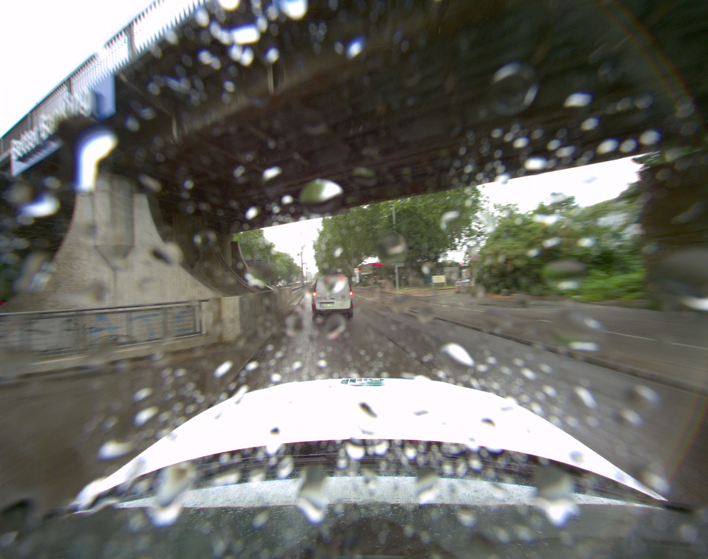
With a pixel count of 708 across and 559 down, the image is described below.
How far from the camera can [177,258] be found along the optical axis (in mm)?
8379

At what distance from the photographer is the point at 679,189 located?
801 centimetres

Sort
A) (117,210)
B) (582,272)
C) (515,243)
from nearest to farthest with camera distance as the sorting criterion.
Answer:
(117,210) < (582,272) < (515,243)

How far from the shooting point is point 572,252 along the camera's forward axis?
609 inches

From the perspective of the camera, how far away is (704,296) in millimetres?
7611

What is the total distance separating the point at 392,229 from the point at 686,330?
26.9 m

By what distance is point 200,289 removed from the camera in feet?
27.1

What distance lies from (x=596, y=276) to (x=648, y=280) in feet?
16.6

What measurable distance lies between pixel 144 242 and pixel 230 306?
4.41m

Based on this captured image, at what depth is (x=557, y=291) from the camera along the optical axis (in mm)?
14189

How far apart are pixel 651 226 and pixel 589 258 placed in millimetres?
7948

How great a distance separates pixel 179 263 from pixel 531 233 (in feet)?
58.9

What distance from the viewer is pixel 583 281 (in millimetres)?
14359

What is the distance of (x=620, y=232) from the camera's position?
1440cm

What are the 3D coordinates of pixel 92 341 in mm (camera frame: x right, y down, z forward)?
(-4725, 1114, 4696)

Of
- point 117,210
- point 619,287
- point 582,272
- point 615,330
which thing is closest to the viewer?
point 615,330

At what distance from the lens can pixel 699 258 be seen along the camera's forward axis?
767 cm

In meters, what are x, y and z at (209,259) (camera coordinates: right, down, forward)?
(-7.02, -0.86, 12.42)

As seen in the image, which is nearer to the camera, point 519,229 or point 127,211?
point 127,211

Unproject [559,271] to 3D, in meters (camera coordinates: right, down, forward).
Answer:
(12.25, -0.41, 16.17)

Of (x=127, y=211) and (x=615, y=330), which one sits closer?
(x=615, y=330)

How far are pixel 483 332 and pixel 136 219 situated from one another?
35.5ft
